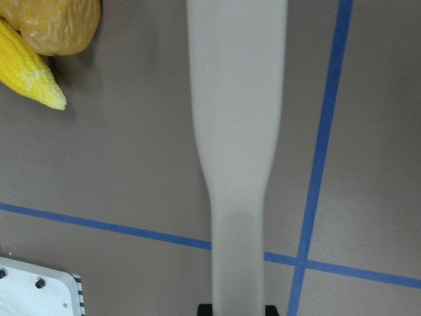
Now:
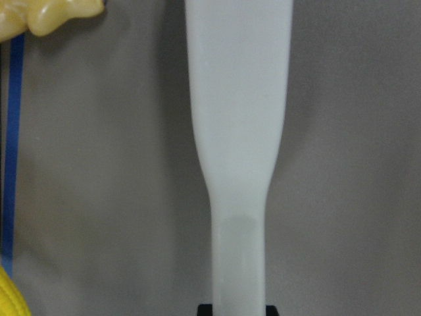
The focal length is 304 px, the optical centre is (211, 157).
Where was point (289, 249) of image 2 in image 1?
[137, 28]
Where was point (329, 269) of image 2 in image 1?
[170, 38]
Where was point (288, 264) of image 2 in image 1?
[140, 41]
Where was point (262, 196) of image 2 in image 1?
moved
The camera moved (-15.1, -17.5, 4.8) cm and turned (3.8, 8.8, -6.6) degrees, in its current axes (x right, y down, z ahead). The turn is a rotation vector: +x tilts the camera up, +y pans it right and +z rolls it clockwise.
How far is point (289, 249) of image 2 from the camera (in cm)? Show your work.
Match in image 1: (137, 28)
Lens distortion: small
With the camera's turn undone = (137, 28) rotated by (-3.8, -8.8, 6.6) degrees = (103, 35)
Disparity in y = 35 - 249 = -214 px
Pixels from centre = 35 - 157 = -122 px
Depth = (focal length * move down - pixels from centre * move ahead) / disparity = (304 * (-17.5) - (-122) * 4.8) / (-214) = (-5320 - (-585.6)) / (-214) = -4734.4 / (-214) = 22.1 cm
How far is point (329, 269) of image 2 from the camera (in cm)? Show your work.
Match in image 1: (170, 38)
Lens distortion: small
With the camera's turn undone = (170, 38) rotated by (-3.8, -8.8, 6.6) degrees = (136, 51)
Disparity in y = 51 - 269 = -218 px
Pixels from centre = 51 - 157 = -106 px
Depth = (focal length * move down - pixels from centre * move ahead) / disparity = (304 * (-17.5) - (-106) * 4.8) / (-218) = (-5320 - (-508.8)) / (-218) = -4811.2 / (-218) = 22.1 cm
